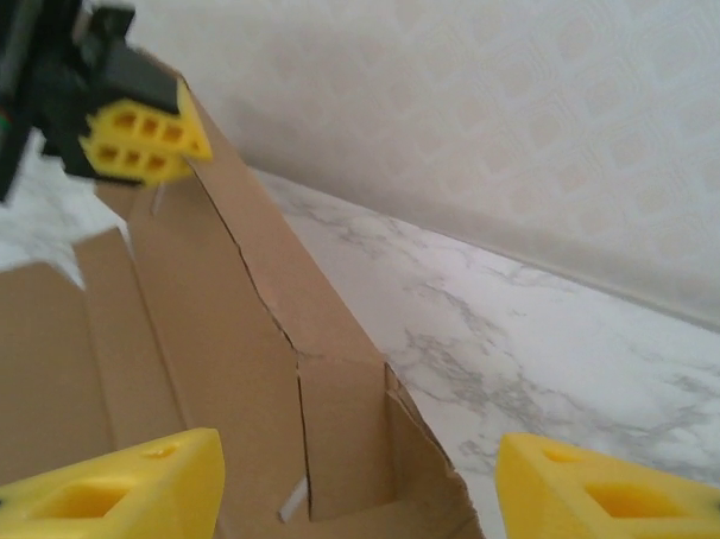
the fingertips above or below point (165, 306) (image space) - below
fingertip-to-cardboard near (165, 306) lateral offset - left: 15.0 cm
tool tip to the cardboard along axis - 24.3 cm
